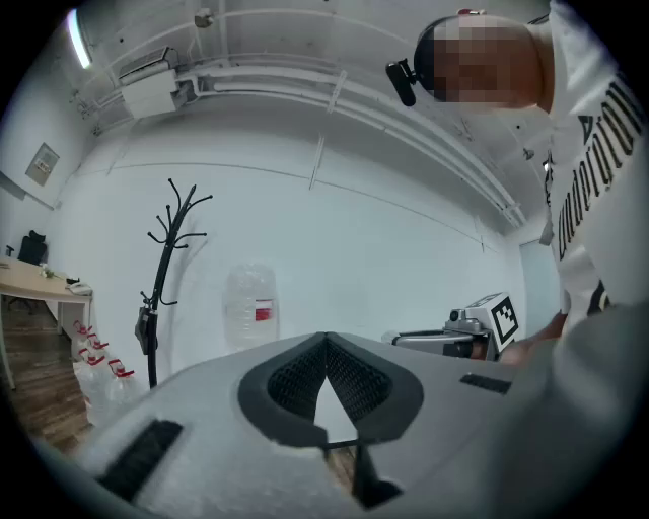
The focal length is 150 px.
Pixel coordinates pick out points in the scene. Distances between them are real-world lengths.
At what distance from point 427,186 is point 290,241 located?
5.523ft

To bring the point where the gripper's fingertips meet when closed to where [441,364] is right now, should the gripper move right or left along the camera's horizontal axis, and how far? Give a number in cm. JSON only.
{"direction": "right", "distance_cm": 4.7}

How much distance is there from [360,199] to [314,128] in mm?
1004

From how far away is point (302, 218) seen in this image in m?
1.10

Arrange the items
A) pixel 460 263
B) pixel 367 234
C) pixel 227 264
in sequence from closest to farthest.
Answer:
pixel 227 264 → pixel 367 234 → pixel 460 263

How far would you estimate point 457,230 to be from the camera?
147.3cm

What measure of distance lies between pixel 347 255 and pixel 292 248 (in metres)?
0.39

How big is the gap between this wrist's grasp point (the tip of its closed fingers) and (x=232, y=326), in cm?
72.8

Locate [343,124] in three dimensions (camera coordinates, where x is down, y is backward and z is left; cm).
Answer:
(-159.0, -146.9, -22.1)

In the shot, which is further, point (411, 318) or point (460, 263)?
point (460, 263)

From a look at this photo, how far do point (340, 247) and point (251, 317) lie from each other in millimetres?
734

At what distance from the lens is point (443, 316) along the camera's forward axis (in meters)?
1.16

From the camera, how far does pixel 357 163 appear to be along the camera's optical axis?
4.409 ft

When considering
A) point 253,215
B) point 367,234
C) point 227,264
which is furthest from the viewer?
point 367,234

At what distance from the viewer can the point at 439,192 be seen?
5.043ft

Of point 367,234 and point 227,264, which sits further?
point 367,234

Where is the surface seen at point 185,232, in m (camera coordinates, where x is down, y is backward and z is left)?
(-0.185, -0.886, 1.021)

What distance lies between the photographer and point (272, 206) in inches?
42.18

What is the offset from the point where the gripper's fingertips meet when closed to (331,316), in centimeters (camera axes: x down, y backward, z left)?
(33.8, -86.4, -3.5)

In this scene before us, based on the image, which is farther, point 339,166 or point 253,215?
point 339,166

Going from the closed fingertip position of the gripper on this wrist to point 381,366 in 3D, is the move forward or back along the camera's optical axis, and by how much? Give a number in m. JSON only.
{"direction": "back", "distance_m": 0.048}

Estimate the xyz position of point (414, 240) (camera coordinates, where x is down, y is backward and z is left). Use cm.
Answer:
(-15.6, -127.3, -81.5)

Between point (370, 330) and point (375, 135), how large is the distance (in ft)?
6.80

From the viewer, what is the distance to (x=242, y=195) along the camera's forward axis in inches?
41.08

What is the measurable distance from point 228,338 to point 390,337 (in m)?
0.75

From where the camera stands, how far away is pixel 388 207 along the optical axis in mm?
1296

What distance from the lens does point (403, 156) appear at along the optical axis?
59.98 inches
